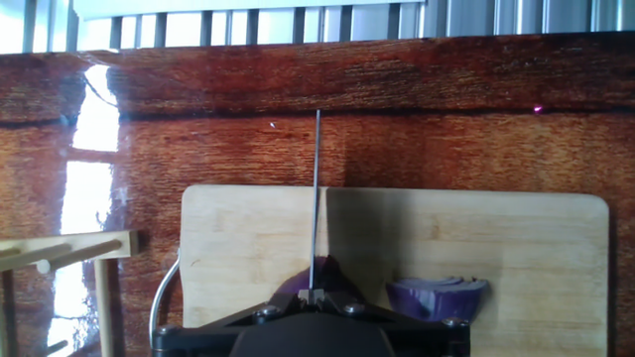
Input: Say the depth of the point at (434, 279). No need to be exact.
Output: 14 in
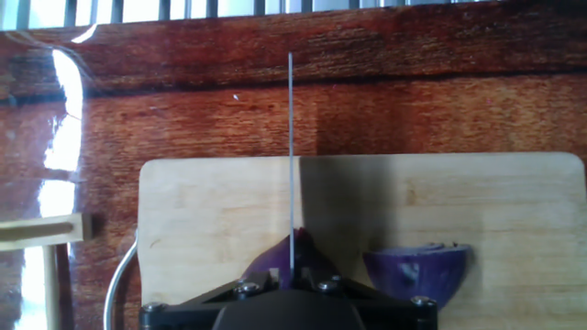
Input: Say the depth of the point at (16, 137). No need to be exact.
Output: 13 in
